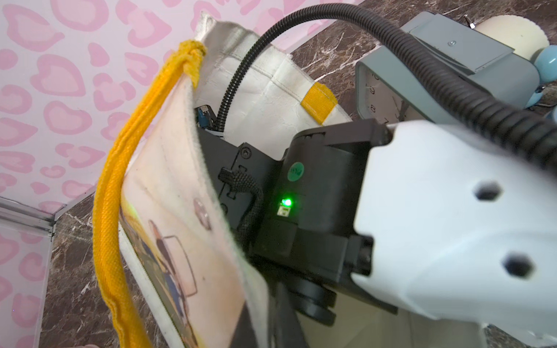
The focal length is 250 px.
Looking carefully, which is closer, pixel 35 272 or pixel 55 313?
pixel 55 313

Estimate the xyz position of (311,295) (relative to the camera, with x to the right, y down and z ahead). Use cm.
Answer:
(1.2, 4.4, 10.0)

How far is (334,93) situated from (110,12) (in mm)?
375

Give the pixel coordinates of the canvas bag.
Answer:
(169, 185)

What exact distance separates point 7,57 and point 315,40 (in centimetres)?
50.9

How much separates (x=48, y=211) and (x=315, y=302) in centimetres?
72.6

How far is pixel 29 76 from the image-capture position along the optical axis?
1.206 ft

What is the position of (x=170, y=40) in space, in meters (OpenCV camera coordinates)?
(-0.194, -0.225, 0.419)

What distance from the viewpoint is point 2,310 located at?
1.456 feet

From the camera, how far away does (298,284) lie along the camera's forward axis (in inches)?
4.03

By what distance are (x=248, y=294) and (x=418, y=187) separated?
0.208 feet

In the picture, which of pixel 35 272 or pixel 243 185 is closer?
pixel 243 185

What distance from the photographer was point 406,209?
84 millimetres

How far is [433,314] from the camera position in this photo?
80 millimetres

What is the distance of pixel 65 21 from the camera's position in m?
0.34

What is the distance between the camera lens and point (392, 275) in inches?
3.20

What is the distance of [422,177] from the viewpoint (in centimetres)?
8.4

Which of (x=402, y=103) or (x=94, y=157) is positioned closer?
(x=402, y=103)
